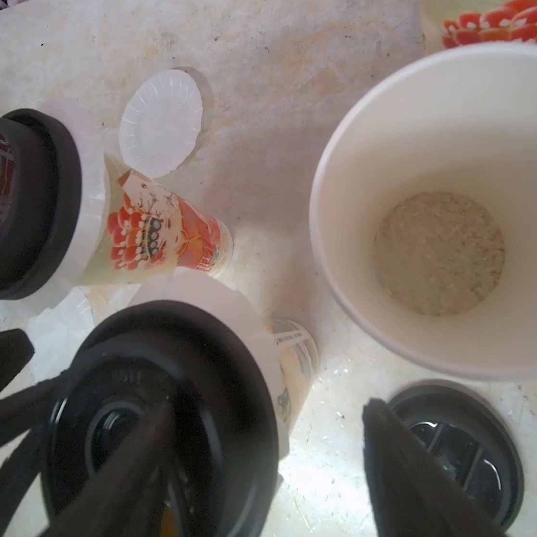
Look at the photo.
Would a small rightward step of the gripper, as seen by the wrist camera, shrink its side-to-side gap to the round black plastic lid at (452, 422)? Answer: Yes
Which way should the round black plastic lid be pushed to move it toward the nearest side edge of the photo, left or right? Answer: Right
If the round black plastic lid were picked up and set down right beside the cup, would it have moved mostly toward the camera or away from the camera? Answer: Toward the camera
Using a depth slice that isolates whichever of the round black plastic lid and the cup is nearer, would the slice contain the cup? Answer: Yes
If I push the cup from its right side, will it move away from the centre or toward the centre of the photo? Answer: Toward the centre
